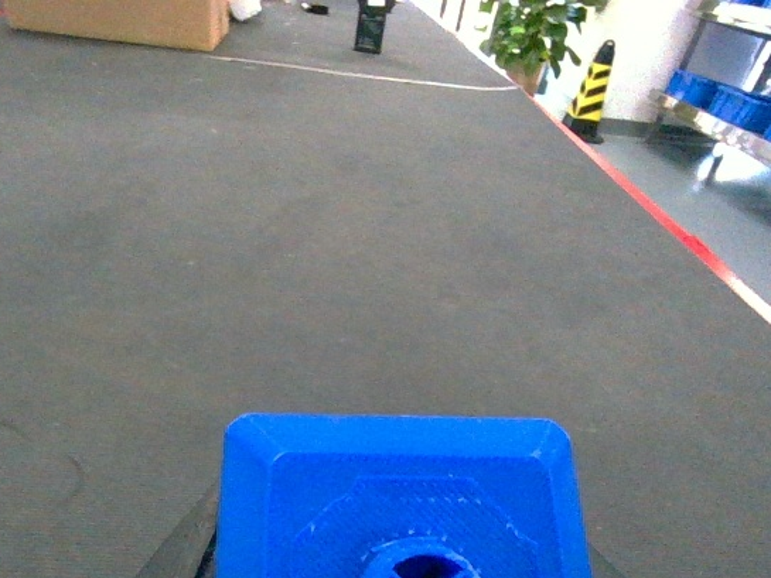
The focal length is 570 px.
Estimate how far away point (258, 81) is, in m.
1.15
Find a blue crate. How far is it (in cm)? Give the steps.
Position in the image: (408, 547)
Edge pixels: (218, 546), (584, 546)
Span in pixels = 584 - 218 = 366 px
Real span ≈ 4.4 cm
Distance from the camera = focal length · real span / span in pixels = 570 · 4.4 / 366 = 6.9 cm
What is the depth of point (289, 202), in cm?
72.1
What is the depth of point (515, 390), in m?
0.47
